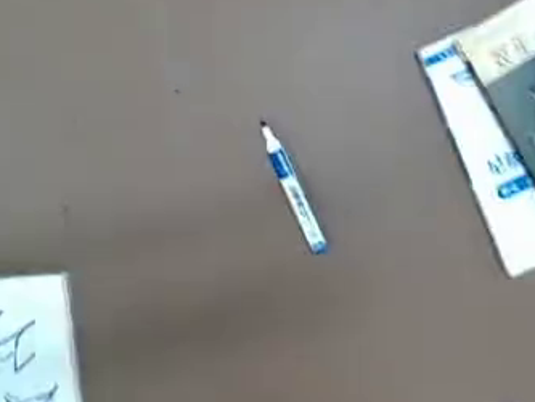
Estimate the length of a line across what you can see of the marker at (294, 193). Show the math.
True span ≈ 13.7 cm
Opposite edges: (262, 120), (321, 251)
Span in pixels = √((321 - 262)² + (251 - 120)²) = 144 px
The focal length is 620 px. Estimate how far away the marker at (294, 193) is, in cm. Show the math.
Depth = focal length × true span / span in pixels = 620 × 13.7 / 144 = 59.0 cm
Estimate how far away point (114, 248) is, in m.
0.603
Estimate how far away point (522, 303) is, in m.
0.627
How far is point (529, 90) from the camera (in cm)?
58.1
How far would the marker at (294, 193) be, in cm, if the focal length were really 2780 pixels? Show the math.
Depth = focal length × true span / span in pixels = 2780 × 13.7 / 144 = 264.5 cm
